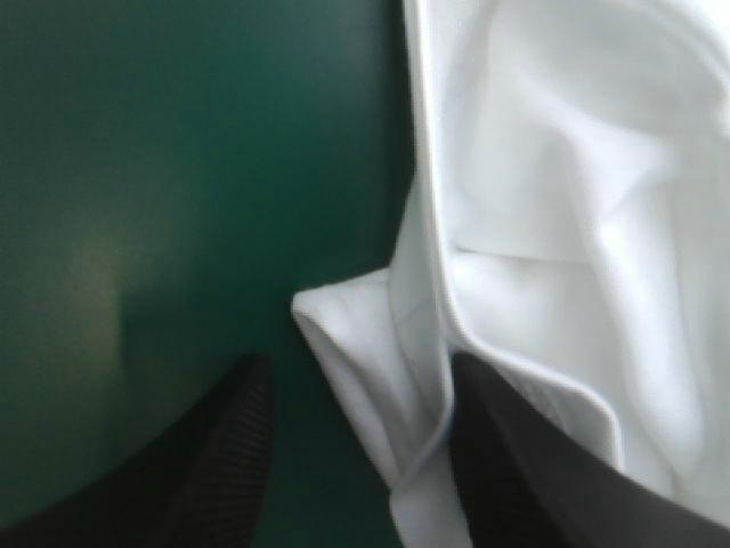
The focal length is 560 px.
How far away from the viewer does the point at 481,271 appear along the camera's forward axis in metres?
0.116

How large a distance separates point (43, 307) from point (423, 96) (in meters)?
0.087

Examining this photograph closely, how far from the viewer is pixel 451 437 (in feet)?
0.379

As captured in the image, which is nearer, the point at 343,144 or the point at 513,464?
the point at 513,464

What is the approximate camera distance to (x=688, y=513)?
6.5 centimetres

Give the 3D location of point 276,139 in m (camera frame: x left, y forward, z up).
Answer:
(0.016, 0.111, 0.021)

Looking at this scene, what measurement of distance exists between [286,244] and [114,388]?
0.159 ft

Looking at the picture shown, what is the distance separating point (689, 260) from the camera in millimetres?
117

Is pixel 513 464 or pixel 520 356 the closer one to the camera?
pixel 513 464

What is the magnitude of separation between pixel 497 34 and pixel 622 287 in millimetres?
56

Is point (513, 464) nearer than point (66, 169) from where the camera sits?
Yes

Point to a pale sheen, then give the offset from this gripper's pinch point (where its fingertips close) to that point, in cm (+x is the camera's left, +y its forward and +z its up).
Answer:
[104, 274], offset (5.4, -0.5, 2.6)

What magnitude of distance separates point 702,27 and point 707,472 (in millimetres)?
92

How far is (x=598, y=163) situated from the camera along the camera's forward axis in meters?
0.110

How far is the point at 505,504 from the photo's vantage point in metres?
0.082

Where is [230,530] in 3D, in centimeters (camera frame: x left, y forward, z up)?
(2.0, 8.7, -4.4)

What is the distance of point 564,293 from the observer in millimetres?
117

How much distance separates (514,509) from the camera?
78 millimetres
